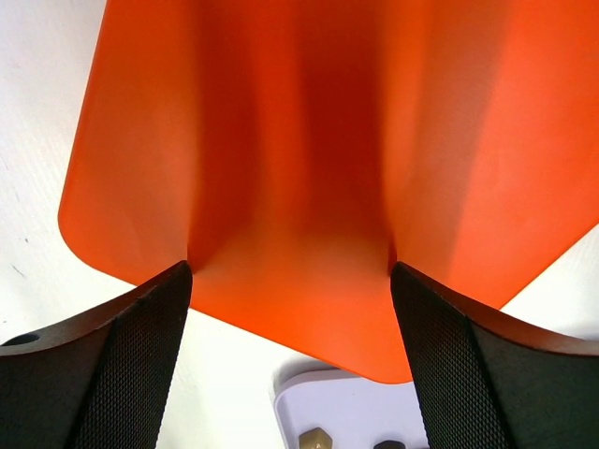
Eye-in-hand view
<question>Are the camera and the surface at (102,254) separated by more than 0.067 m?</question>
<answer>Yep</answer>
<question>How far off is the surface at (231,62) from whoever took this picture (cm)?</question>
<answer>11.0</answer>
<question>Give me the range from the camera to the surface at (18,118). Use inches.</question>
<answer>7.3</answer>
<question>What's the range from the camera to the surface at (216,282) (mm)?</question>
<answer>153</answer>
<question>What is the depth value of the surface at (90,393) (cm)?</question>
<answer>7.5</answer>
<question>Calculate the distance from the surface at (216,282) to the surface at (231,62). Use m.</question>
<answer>0.086</answer>
